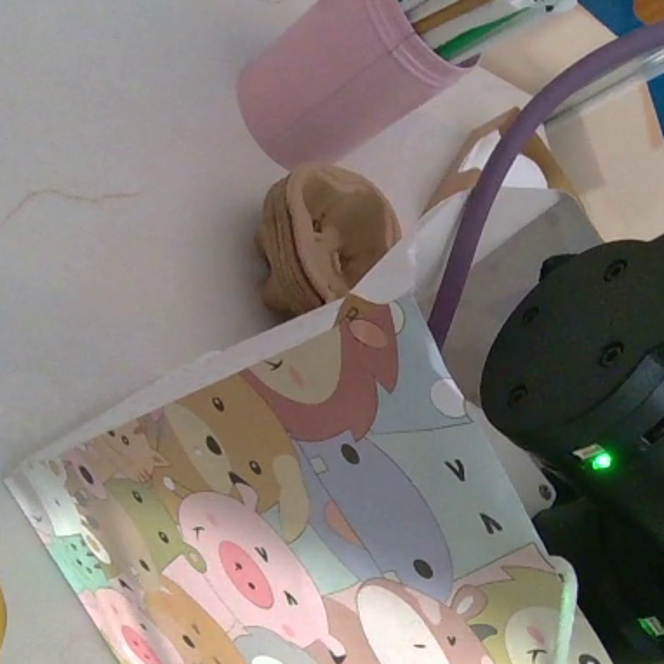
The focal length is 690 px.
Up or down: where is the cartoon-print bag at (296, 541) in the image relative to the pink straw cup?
down

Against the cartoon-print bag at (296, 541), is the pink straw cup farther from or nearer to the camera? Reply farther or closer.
farther

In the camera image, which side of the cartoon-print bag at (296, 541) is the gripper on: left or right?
right

